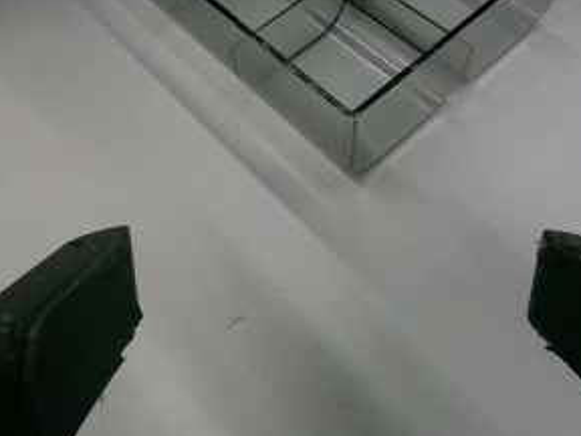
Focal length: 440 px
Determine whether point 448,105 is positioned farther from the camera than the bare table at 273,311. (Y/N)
Y
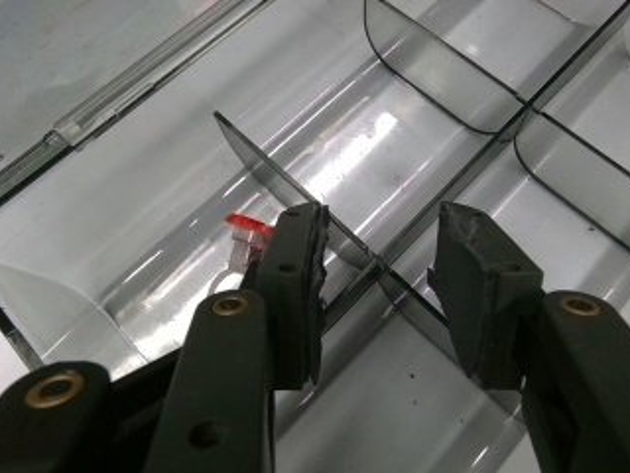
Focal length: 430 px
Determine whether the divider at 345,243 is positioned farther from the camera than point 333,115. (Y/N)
N
